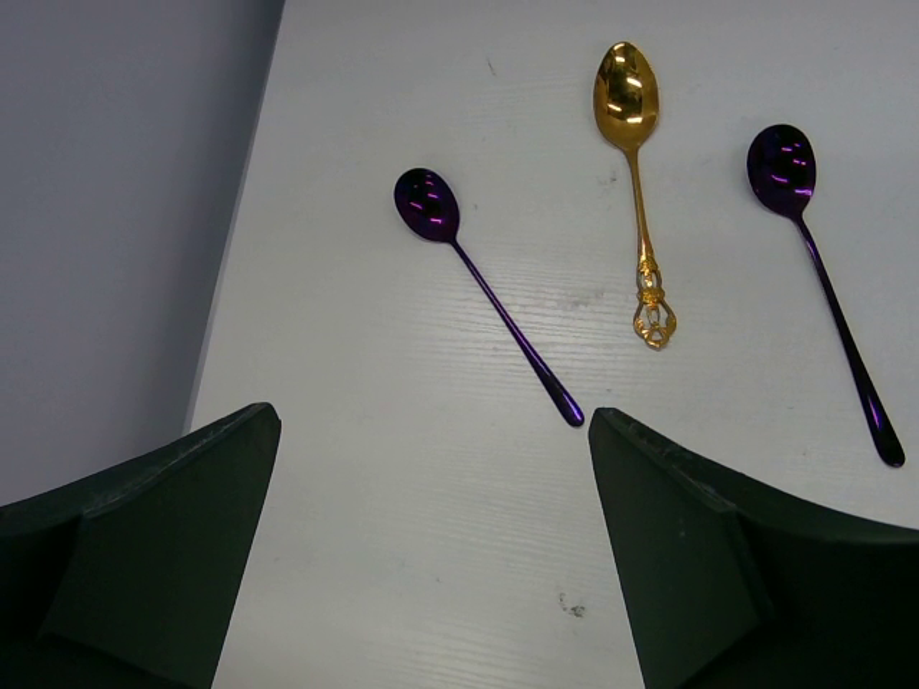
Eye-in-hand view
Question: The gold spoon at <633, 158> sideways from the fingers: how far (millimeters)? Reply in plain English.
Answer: I'd say 125 mm right.

